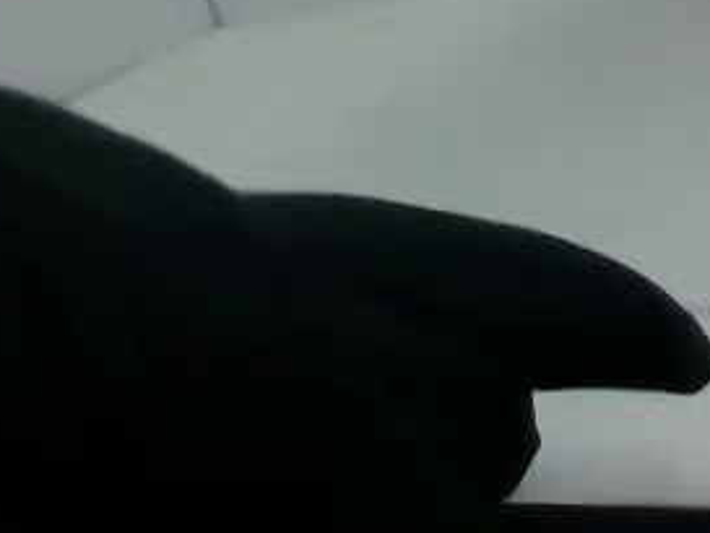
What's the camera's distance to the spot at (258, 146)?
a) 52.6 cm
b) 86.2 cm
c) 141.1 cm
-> b)
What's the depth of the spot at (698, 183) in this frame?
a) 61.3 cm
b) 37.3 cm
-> a)
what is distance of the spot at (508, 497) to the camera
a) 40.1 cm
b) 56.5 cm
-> a)
